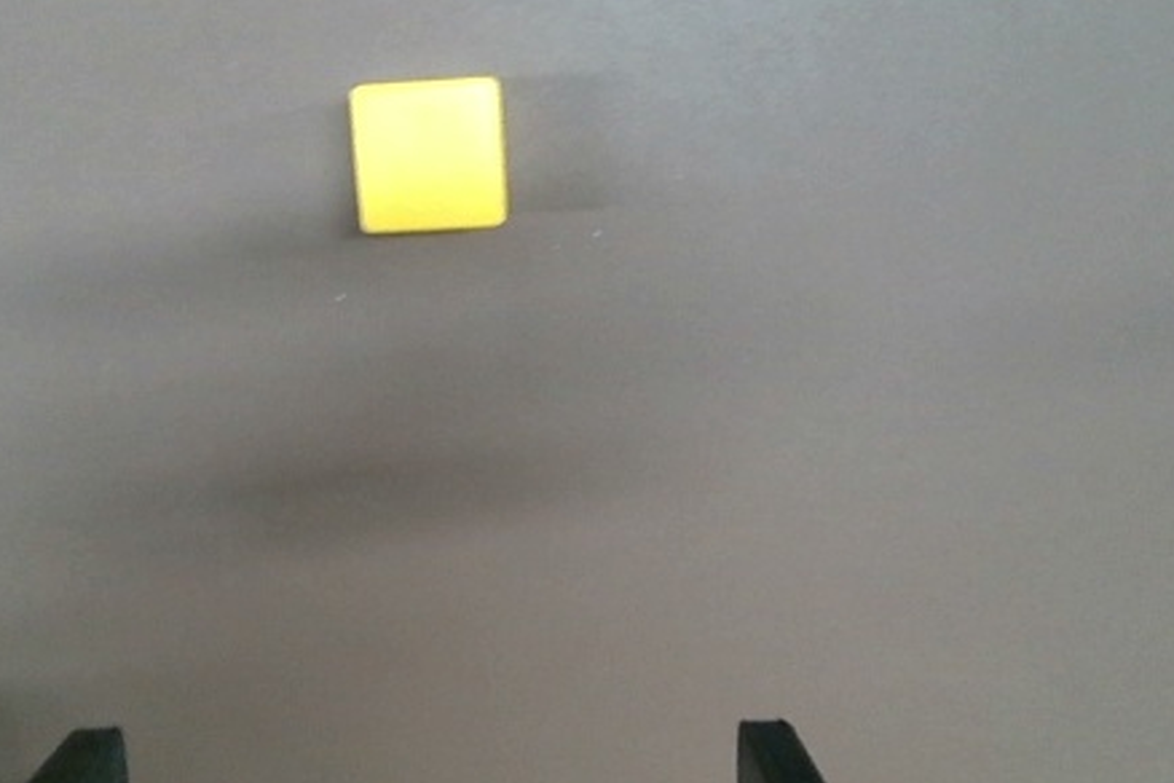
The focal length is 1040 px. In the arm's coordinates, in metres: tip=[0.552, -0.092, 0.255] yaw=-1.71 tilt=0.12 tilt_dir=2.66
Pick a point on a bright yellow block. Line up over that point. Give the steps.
Bright yellow block: at (427, 135)
Where the gripper would land: (495, 364)
Error right in the image ≈ -0.020 m
Error up in the image ≈ 0.091 m
Image right, in the arm's axes = (cos(yaw), sin(yaw)) = (cos(-1.71), sin(-1.71)) = (-0.139, -0.990)
Image up, in the arm's axes = (-sin(yaw), cos(yaw)) = (0.990, -0.139)
Move = error right · image right + error up · image up = -0.020 · (-0.139, -0.990) + 0.091 · (0.990, -0.139) = (0.093, 0.007) m
New position = tip + move = (0.552, -0.092) + (0.093, 0.007) = (0.645, -0.085) m
Length of the move = √(0.093² + 0.007²) = 0.093 m
Lined up to begin with (within 0.02 m)? 0.093 ≥ 0.02, so no
